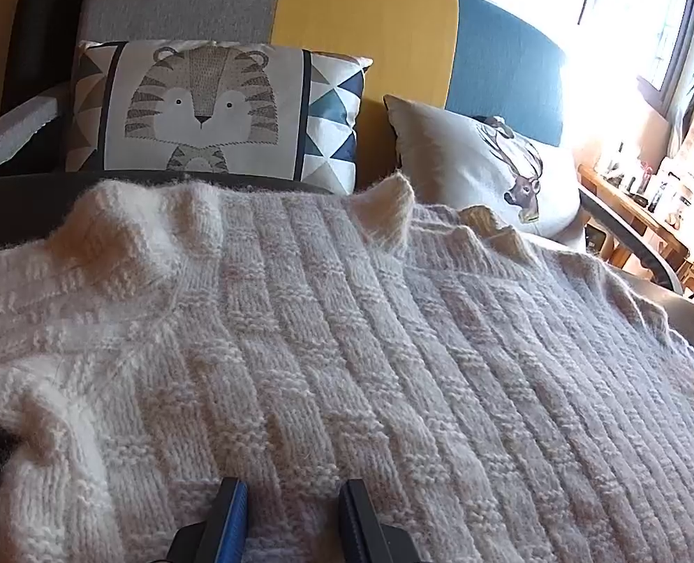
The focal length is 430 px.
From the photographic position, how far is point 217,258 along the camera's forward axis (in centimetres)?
19.8

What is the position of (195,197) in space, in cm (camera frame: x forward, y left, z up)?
(22.4, 8.1, 4.9)

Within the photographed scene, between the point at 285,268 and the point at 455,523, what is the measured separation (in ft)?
0.444

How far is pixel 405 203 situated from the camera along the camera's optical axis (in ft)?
0.892

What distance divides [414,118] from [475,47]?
0.290 metres

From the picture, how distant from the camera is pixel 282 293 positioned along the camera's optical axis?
0.186m

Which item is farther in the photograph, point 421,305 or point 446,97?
point 446,97

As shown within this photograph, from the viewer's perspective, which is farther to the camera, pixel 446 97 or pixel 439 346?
pixel 446 97

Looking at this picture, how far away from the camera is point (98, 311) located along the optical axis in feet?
0.491

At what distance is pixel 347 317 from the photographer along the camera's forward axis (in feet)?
0.604

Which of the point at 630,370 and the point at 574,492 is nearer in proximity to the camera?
the point at 574,492

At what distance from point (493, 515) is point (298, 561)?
67mm

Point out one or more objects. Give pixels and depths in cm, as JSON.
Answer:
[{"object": "deer cushion", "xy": [497, 169], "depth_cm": 79.1}, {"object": "cluttered wooden desk", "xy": [637, 197], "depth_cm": 118.5}, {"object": "tiger cushion", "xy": [211, 114], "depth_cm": 64.2}, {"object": "cream knitted sweater", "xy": [371, 379], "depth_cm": 15.7}]

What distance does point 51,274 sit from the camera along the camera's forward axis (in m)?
0.162

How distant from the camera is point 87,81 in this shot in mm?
580

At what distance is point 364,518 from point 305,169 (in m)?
0.670

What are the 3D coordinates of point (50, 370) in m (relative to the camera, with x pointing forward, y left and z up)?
(0.110, 0.093, -0.024)

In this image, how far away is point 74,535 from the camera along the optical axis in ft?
0.245
